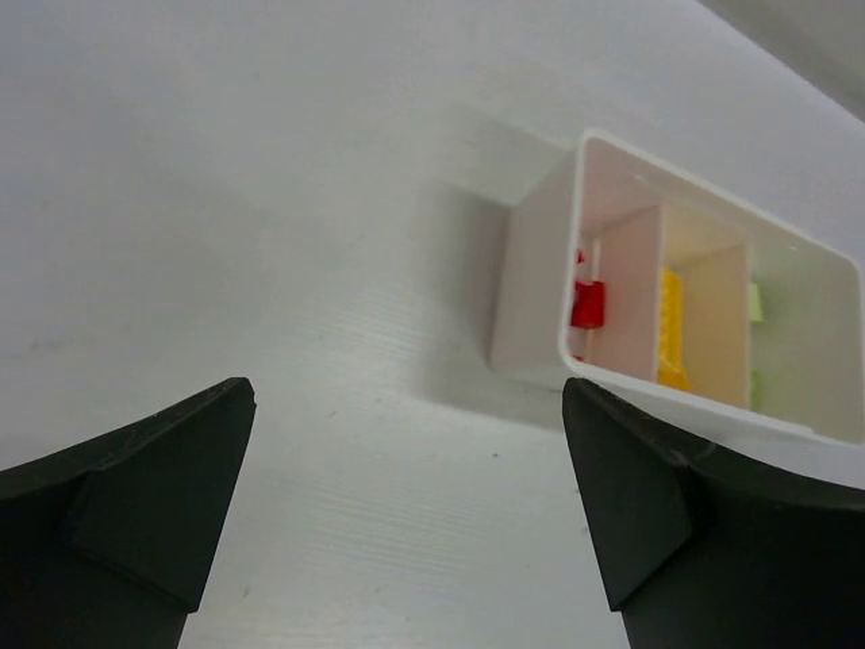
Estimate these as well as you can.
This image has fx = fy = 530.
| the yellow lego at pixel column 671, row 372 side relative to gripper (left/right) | Right. |
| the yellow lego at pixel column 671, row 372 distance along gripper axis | 4.8 inches. |
